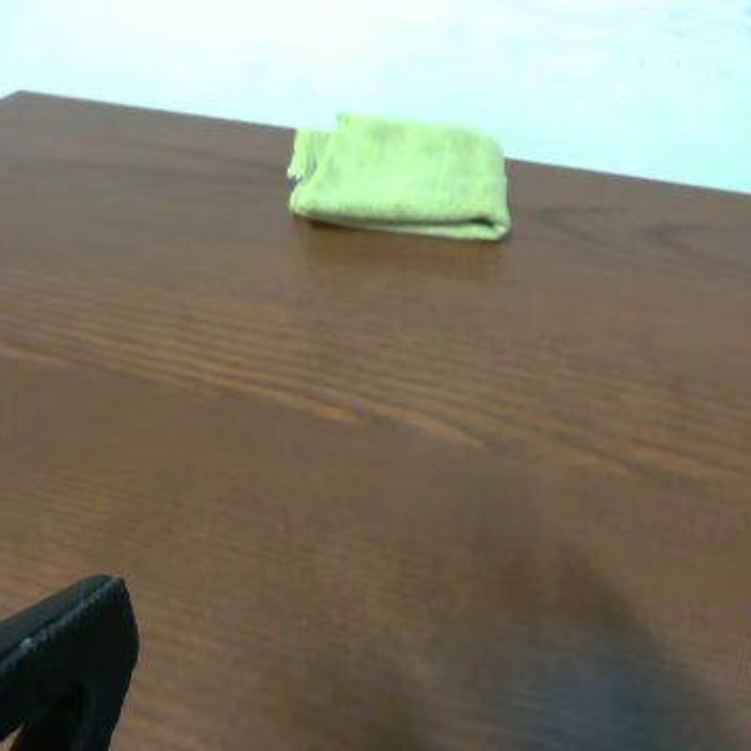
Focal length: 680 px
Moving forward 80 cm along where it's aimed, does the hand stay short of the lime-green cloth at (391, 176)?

no

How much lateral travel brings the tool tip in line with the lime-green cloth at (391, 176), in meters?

0.035 m left

